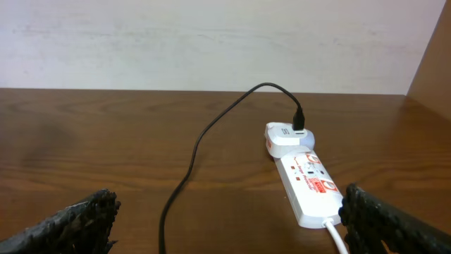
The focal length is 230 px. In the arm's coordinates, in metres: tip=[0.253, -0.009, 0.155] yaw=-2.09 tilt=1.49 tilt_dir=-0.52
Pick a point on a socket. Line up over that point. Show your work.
Socket: pixel (309, 187)
Going straight down, the gripper lands: below the image
Offset right in the image ≈ 0.110 m
Offset up in the image ≈ 0.153 m
Image right, in the arm's axes = (cos(yaw), sin(yaw)) = (cos(-2.09), sin(-2.09)) = (-0.496, -0.868)
Image up, in the arm's axes = (-sin(yaw), cos(yaw)) = (0.868, -0.496)
Move = offset right × image right + offset up × image up = 0.110 × (-0.496, -0.868) + 0.153 × (0.868, -0.496) = (0.078, -0.171) m
New position = tip + move = (0.253, -0.009) + (0.078, -0.171) = (0.331, -0.180) m
Distance to move = √(0.078² + (-0.171)²) = 0.188 m
Lined up before moving (within 0.02 m)? 0.188 ≥ 0.02, so no
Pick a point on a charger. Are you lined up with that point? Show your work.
Charger: pixel (184, 179)
Going straight down, the gripper lands: below the image
Offset right in the image ≈ -0.055 m
Offset up in the image ≈ 0.181 m
Image right, in the arm's axes = (cos(yaw), sin(yaw)) = (cos(-2.09), sin(-2.09)) = (-0.496, -0.868)
Image up, in the arm's axes = (-sin(yaw), cos(yaw)) = (0.868, -0.496)
Move = offset right × image right + offset up × image up = -0.055 × (-0.496, -0.868) + 0.181 × (0.868, -0.496) = (0.184, -0.042) m
New position = tip + move = (0.253, -0.009) + (0.184, -0.042) = (0.437, -0.051) m
Distance to move = √(0.184² + (-0.042)²) = 0.189 m
Lined up (within 0.02 m)? 0.189 ≥ 0.02, so no
